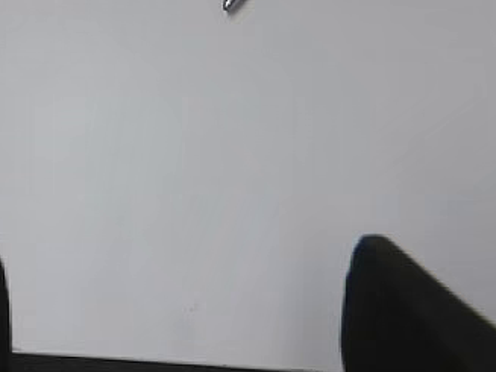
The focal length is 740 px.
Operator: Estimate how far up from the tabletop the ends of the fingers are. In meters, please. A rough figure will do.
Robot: 0.19 m
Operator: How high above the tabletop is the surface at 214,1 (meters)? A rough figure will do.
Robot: 0.00 m
